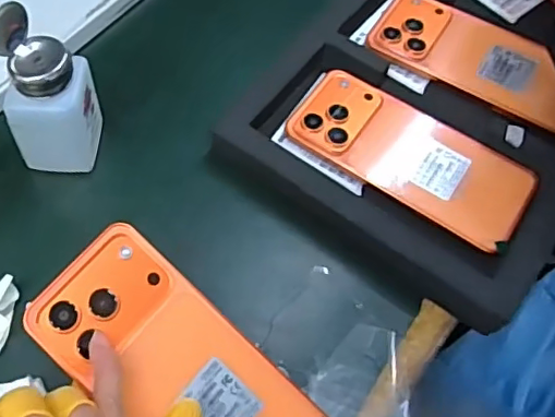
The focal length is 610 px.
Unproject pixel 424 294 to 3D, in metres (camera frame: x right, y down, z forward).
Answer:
(0.092, 0.055, 0.436)

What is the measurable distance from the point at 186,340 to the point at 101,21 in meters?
0.29

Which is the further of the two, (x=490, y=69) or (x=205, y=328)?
(x=490, y=69)

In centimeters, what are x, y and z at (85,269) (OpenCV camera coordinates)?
(-10.1, 3.2, 31.0)

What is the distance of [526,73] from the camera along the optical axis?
0.50 m

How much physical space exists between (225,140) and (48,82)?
0.437 ft

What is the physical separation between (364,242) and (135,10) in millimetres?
263

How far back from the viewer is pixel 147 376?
31.2cm

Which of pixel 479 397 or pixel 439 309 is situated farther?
pixel 479 397

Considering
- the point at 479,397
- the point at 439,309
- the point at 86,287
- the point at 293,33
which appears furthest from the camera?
the point at 479,397

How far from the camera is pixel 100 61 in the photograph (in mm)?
465

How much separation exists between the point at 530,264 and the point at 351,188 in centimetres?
11.7

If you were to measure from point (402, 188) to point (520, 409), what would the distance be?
271 mm

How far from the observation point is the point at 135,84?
0.47 m

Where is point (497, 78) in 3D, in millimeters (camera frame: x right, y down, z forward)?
(164, -102, 501)

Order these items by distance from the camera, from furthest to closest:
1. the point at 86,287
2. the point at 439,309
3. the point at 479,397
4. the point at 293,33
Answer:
1. the point at 479,397
2. the point at 293,33
3. the point at 439,309
4. the point at 86,287

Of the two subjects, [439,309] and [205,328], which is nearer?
[205,328]

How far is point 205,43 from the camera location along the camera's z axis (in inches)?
19.15

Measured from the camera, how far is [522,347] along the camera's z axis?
2.023ft

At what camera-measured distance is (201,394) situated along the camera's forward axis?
12.53 inches

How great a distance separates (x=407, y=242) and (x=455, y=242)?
0.03m

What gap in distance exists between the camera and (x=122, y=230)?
323mm

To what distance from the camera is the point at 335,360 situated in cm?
40.8
